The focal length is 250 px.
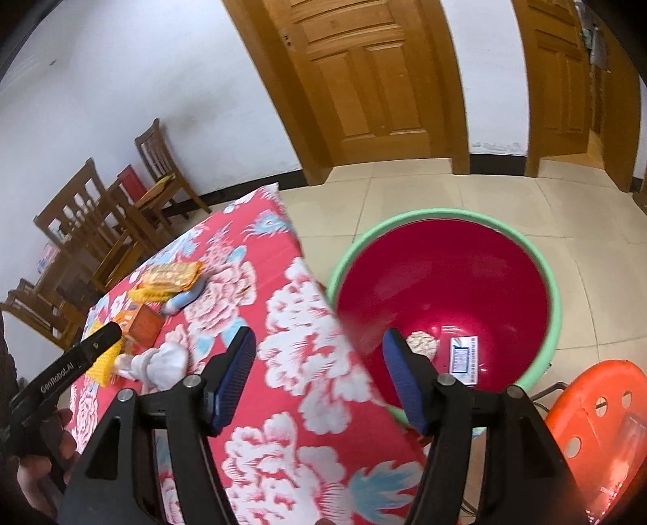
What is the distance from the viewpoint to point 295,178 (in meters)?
1.542

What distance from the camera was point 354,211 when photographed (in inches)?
48.39

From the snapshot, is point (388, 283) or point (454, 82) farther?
point (454, 82)

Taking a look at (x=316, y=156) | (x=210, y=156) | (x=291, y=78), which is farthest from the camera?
(x=210, y=156)

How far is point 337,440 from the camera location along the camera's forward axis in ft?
0.466

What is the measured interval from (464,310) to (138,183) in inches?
102.37

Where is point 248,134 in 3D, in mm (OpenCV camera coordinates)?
(-463, -839, 1359)

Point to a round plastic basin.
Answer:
[554,291]

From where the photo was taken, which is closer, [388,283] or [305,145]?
[388,283]

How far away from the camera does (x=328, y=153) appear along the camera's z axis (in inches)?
60.28

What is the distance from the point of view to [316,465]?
13.2 centimetres

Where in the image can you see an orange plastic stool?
(598, 420)

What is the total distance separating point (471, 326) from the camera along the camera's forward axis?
37.4 cm

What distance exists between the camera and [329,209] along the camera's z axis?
51.55 inches

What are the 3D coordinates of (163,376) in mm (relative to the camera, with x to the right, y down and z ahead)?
(-156, 108, 192)

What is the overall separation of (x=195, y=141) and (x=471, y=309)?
1.875 meters

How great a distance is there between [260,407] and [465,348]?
0.351 m

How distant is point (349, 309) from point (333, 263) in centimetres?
75.0

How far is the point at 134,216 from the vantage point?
113.0cm

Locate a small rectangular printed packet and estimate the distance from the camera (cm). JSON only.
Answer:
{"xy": [464, 359], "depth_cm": 34.9}
